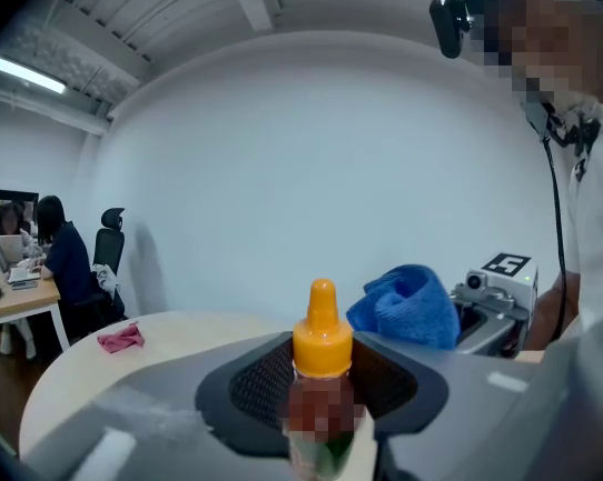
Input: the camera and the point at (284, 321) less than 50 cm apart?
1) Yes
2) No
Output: 2
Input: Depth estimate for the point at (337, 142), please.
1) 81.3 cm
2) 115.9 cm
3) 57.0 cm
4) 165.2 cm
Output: 1
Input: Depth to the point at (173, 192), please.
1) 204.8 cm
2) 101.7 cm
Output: 2
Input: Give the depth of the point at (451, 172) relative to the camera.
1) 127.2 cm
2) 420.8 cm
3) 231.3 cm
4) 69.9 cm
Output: 4
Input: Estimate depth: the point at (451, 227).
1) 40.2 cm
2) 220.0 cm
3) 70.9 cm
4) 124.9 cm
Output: 3
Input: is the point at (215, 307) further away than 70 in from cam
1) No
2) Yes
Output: 1
